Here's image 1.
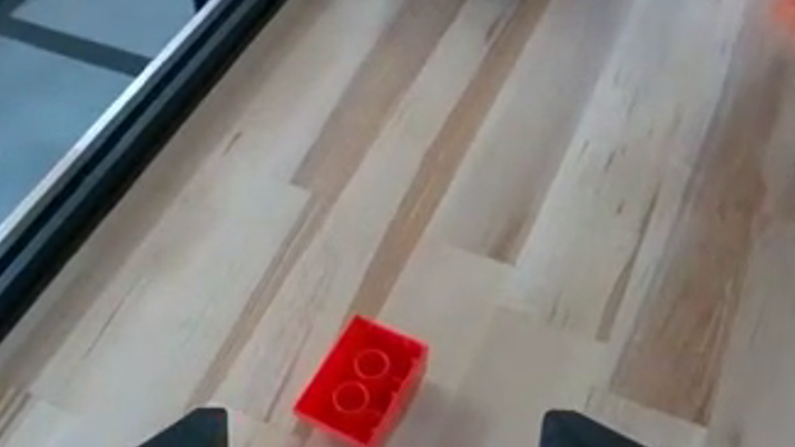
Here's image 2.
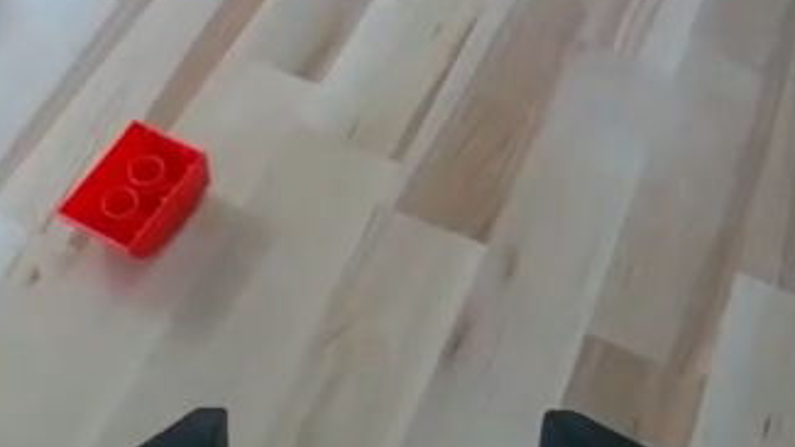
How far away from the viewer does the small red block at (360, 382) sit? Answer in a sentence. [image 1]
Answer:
Relative to the camera, the small red block at (360, 382) sits at a depth of 29.2 cm.
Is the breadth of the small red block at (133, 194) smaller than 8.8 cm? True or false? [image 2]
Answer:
true
